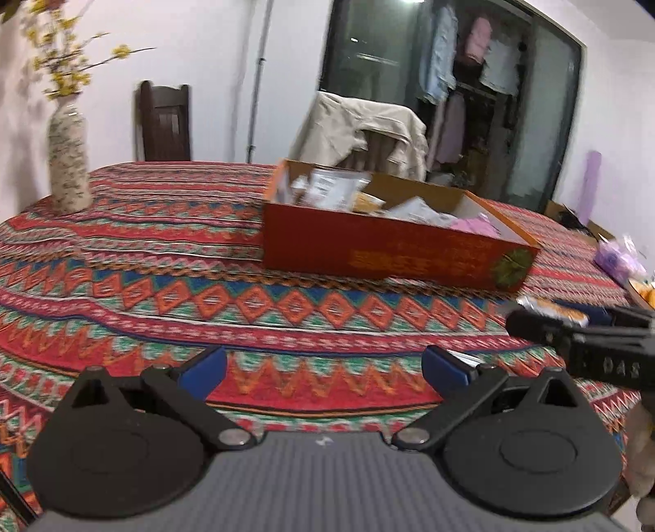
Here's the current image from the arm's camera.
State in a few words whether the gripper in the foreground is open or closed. It is open.
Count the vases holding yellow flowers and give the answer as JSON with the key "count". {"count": 1}
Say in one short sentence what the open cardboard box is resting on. The box is on a table covered with a patterned cloth.
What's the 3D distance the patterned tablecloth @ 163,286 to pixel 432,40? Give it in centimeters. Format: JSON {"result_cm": 293.5}
